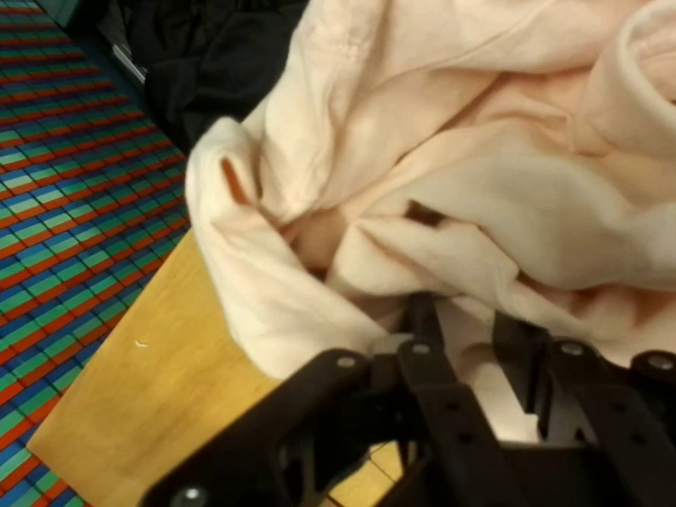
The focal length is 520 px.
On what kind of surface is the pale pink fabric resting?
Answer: The pale pink fabric is resting on a wooden surface.
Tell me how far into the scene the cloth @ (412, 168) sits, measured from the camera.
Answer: 0.160 metres
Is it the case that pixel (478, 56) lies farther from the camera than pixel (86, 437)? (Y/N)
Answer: N
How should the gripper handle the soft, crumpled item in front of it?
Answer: Grasp a fold and lift gently.
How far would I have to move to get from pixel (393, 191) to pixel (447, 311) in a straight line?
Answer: 0.040 metres
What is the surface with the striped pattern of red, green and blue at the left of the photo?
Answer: A patterned floor covering.
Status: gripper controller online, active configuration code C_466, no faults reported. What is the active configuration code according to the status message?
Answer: The active configuration code is C_466.
